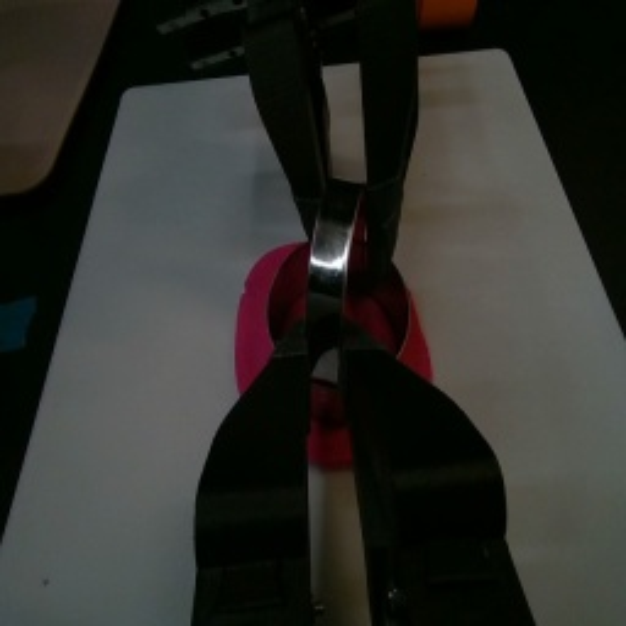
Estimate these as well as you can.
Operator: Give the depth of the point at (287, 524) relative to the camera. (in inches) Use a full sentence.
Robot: The distance between the lens and the point at (287, 524) is 2.8 inches.
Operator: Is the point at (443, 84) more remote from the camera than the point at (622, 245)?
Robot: yes
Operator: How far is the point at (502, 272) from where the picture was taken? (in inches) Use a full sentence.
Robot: Along the camera's viewing axis, the point at (502, 272) is 7.6 inches out.
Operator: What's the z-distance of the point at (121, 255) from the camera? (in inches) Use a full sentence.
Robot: The point at (121, 255) sits 8.2 inches from the camera.
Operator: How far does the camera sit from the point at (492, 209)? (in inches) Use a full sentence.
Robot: The distance between the lens and the point at (492, 209) is 8.1 inches.
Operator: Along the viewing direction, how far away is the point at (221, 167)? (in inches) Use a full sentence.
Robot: The depth of the point at (221, 167) is 8.9 inches.
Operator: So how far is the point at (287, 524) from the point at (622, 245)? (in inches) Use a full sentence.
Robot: In the real scene, the point at (287, 524) and the point at (622, 245) are separated by 8.7 inches, point to point.
